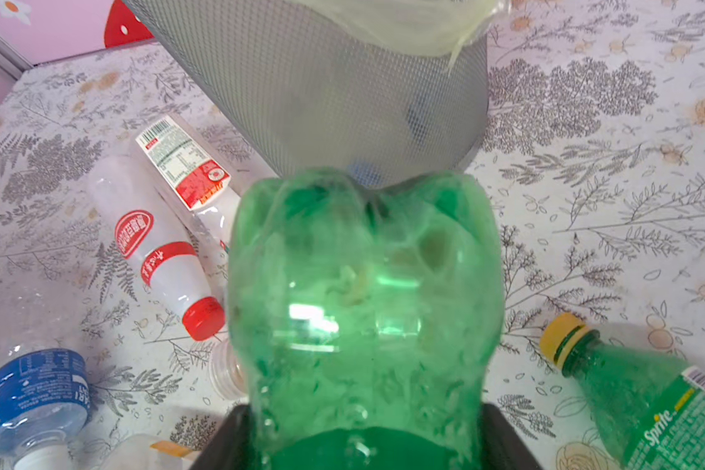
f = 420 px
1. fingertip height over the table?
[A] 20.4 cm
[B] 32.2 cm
A
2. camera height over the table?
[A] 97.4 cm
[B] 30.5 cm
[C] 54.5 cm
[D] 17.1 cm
B
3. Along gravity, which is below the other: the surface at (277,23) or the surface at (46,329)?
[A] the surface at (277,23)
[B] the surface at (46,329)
B
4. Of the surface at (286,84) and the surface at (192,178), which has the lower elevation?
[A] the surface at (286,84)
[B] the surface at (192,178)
B
